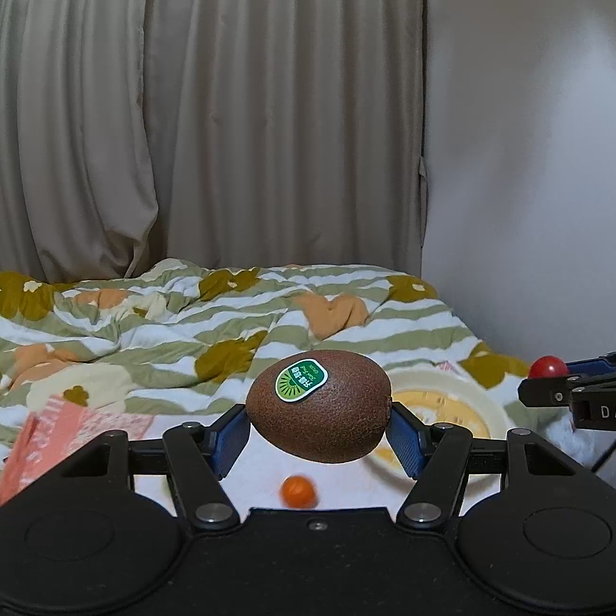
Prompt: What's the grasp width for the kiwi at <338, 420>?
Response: About 5.8 centimeters

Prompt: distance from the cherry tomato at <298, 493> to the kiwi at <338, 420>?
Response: About 23.0 centimeters

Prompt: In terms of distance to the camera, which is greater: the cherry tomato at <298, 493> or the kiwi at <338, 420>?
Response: The cherry tomato

